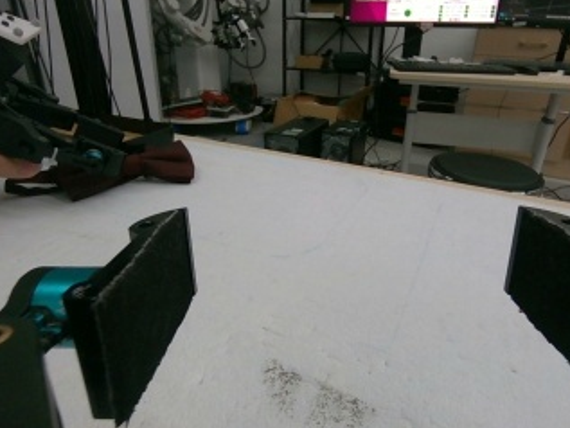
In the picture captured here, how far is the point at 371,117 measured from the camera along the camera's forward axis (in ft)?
9.44

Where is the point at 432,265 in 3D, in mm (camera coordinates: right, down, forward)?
(103, 36, 266)

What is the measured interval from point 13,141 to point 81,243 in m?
0.09

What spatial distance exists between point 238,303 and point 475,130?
5.871 feet

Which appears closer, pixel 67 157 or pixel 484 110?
pixel 67 157

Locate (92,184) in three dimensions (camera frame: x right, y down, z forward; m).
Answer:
(-0.175, -0.027, 0.367)

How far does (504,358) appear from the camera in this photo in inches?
7.47

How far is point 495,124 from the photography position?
1687 millimetres

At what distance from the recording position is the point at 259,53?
322.4 cm

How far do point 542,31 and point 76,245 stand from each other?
8.077 ft

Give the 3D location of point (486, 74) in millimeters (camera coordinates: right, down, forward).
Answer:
(701, -485, 1311)

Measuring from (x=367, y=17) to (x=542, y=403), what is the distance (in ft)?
5.55

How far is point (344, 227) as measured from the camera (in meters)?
0.31

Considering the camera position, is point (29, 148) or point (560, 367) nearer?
point (560, 367)

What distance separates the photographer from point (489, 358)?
190 millimetres

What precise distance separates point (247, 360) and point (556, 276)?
14.8 cm

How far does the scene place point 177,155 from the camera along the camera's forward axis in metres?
0.41

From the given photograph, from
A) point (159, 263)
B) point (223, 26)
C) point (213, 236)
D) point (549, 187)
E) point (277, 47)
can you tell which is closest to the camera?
point (159, 263)

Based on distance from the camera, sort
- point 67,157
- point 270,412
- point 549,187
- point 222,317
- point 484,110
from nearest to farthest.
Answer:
1. point 270,412
2. point 222,317
3. point 67,157
4. point 549,187
5. point 484,110

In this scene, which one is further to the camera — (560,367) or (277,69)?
(277,69)

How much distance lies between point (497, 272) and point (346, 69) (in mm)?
2804

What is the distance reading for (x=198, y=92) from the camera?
9.743ft

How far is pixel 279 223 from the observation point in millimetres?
321
